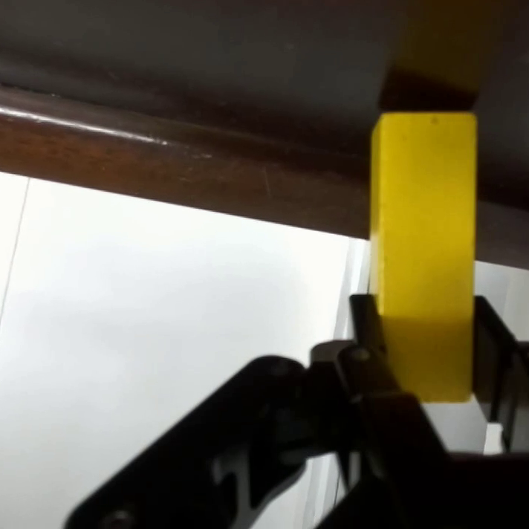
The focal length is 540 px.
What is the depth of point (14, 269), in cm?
123.7
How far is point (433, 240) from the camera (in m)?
0.147
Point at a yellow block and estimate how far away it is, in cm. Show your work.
Pixel: (423, 141)
Edges: (372, 257), (473, 257)
Span in the image = 473 - 372 = 101 px
Real span ≈ 2.7 cm
Distance from the camera = focal length · real span / span in the image = 540 · 2.7 / 101 = 14.4 cm
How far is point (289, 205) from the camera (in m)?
0.230
